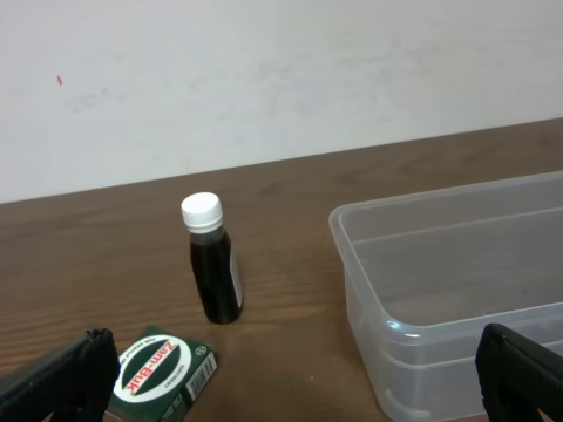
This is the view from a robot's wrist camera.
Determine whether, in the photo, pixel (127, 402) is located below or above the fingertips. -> Below.
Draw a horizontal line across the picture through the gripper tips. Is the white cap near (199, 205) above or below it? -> Above.
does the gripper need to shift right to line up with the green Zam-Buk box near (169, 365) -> No.
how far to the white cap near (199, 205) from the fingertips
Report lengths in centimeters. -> 21.8 centimeters.
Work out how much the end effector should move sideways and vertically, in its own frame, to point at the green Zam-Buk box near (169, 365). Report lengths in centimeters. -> 8.6 centimeters left and 15.2 centimeters down.
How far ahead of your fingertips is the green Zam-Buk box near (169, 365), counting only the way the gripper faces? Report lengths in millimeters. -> 130 millimeters.
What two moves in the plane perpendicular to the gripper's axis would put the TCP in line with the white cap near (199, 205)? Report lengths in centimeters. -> 6.8 centimeters left and 5.5 centimeters down.
